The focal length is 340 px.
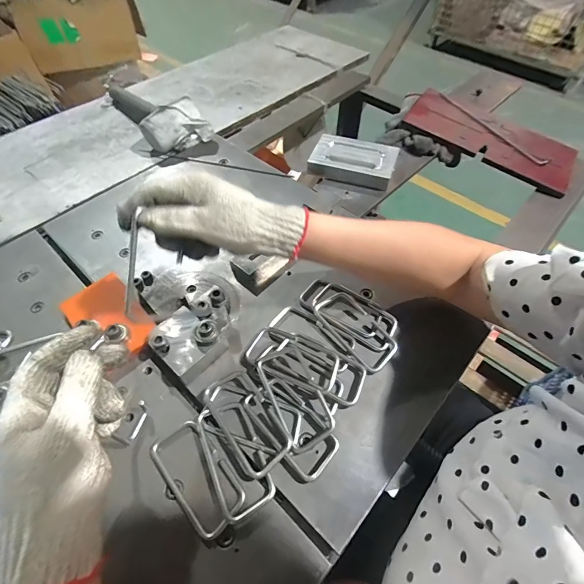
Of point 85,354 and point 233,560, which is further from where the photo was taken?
point 233,560

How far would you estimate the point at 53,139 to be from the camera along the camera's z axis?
0.677 metres

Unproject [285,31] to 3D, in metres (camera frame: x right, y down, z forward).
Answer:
(-0.020, -0.786, 1.023)

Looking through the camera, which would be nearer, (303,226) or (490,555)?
(490,555)

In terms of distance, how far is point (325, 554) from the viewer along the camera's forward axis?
11.86 inches

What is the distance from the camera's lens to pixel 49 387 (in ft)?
0.799

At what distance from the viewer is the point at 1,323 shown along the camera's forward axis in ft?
1.399

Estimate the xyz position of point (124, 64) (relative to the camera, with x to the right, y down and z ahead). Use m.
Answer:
(-1.085, -1.474, 2.189)

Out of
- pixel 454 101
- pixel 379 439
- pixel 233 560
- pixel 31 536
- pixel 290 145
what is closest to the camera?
pixel 31 536

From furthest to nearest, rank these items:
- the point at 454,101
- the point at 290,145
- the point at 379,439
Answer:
1. the point at 290,145
2. the point at 454,101
3. the point at 379,439

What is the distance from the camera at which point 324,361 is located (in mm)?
392

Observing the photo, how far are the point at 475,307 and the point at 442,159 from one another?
0.386 m

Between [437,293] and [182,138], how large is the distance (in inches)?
21.05

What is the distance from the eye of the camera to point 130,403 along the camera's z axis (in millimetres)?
371

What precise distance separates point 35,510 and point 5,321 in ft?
1.044

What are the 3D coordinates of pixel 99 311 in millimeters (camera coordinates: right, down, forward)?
(-240, 25, 423)

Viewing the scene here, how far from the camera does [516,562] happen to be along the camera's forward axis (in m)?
0.214

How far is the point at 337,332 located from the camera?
0.412 metres

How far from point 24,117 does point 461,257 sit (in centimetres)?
163.8

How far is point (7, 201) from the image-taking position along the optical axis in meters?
0.568

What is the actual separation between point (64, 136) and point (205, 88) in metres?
0.328

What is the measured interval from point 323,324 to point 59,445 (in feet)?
0.917
